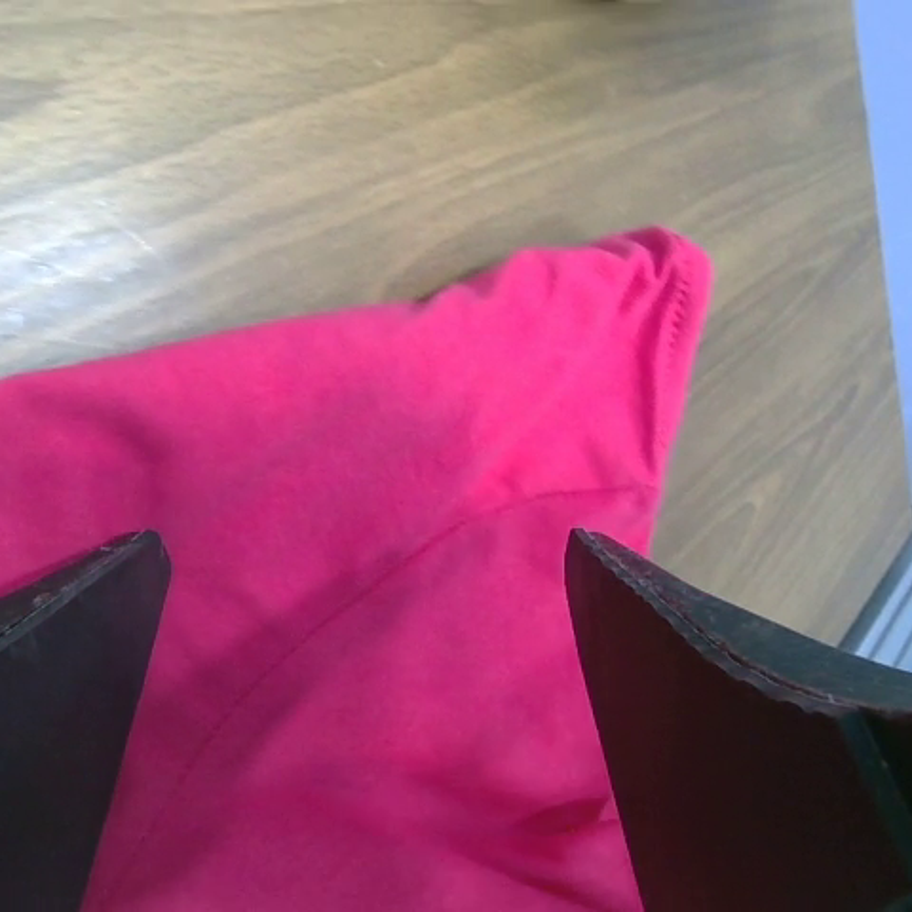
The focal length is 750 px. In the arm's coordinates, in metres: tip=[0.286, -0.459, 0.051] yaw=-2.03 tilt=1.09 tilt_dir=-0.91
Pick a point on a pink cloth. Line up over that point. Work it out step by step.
Pink cloth: at (363, 736)
Spot straight below the gripper: (300, 542)
Gap right in the image ≈ 0.016 m
Gap up in the image ≈ -0.046 m
Image right, in the arm's axes = (cos(yaw), sin(yaw)) = (cos(-2.03), sin(-2.03)) = (-0.443, -0.896)
Image up, in the arm's axes = (-sin(yaw), cos(yaw)) = (0.896, -0.443)
Move = gap right * image right + gap up * image up = 0.016 * (-0.443, -0.896) + (-0.046) * (0.896, -0.443) = (-0.048, 0.006) m
New position = tip + move = (0.286, -0.459) + (-0.048, 0.006) = (0.238, -0.453) m
Distance to move = sqrt((-0.048)^2 + 0.006^2) = 0.048 m
Lined up already (within 0.02 m)? 0.048 >= 0.02, so no
